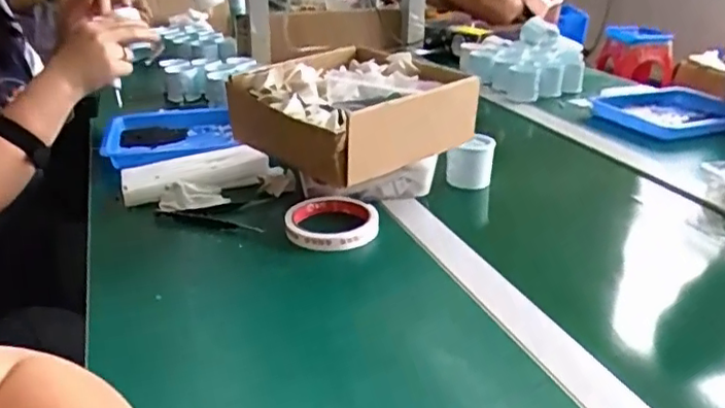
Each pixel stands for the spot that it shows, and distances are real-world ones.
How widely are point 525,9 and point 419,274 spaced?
1381 millimetres

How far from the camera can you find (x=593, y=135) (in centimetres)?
104.0

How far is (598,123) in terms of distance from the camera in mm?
1019

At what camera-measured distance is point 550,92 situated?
43.28 inches

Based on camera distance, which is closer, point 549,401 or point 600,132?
point 549,401

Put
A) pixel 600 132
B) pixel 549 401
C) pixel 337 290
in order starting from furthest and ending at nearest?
pixel 600 132 > pixel 337 290 > pixel 549 401

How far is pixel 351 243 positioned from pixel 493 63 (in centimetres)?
69.5

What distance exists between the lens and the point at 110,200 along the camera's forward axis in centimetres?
72.7

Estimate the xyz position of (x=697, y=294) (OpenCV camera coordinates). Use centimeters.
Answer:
(61.1, 16.4, 115.7)

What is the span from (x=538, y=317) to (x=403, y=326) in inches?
3.99

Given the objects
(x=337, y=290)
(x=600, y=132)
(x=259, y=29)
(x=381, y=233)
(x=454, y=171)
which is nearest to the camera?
(x=337, y=290)

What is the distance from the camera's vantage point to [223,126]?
939 millimetres

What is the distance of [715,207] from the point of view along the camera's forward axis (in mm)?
711

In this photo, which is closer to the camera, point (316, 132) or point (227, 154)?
point (316, 132)

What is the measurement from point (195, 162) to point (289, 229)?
0.632 feet

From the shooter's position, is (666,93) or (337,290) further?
(666,93)

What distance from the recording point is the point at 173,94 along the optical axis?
41.80 inches

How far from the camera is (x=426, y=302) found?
491 mm

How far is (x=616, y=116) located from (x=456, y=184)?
407 mm

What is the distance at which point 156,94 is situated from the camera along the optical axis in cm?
108.3

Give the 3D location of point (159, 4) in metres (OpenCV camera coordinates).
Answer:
(-0.496, -0.486, 1.548)

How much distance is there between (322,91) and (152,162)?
0.259 metres

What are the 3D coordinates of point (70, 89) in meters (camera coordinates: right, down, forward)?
(-0.322, -0.127, 0.700)
